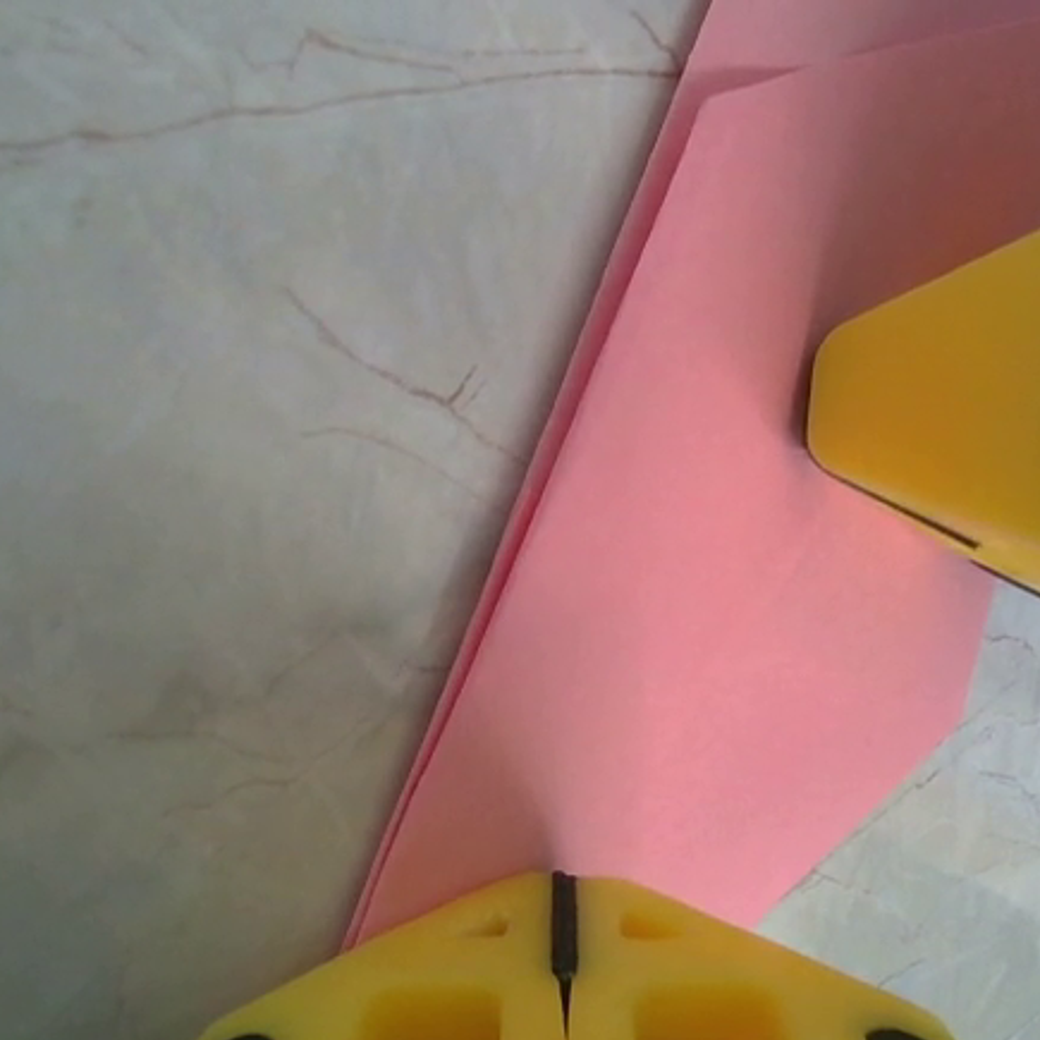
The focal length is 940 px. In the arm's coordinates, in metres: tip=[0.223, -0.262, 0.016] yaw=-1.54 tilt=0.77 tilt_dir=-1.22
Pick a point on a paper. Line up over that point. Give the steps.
Paper: pixel (763, 577)
Where the gripper would land: (540, 916)
Offset right in the picture ≈ 0.034 m
Offset up in the picture ≈ 0.030 m
Picture right, in the arm's axes = (cos(yaw), sin(yaw)) = (cos(-1.54), sin(-1.54)) = (0.031, -1.000)
Picture up, in the arm's axes = (-sin(yaw), cos(yaw)) = (1.000, 0.031)
Move = offset right · picture right + offset up · picture up = 0.034 · (0.031, -1.000) + 0.030 · (1.000, 0.031) = (0.031, -0.033) m
New position = tip + move = (0.223, -0.262) + (0.031, -0.033) = (0.254, -0.295) m
Length of the move = √(0.031² + (-0.033)²) = 0.045 m
Lined up to begin with (within 0.02 m)? 0.045 ≥ 0.02, so no
